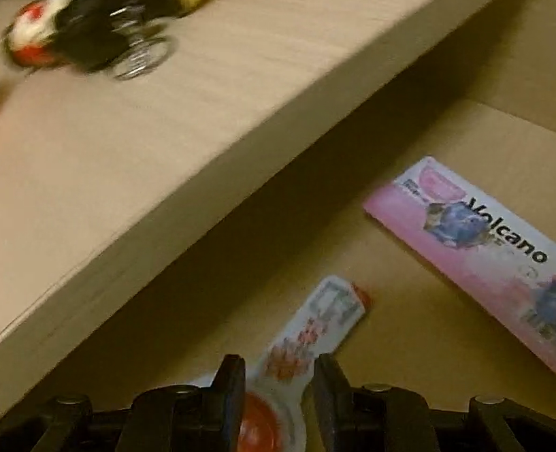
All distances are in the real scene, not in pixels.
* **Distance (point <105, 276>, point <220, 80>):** 3 inches.
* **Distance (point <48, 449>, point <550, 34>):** 12 inches.
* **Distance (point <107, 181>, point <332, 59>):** 3 inches.
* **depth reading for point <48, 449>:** 3 inches.
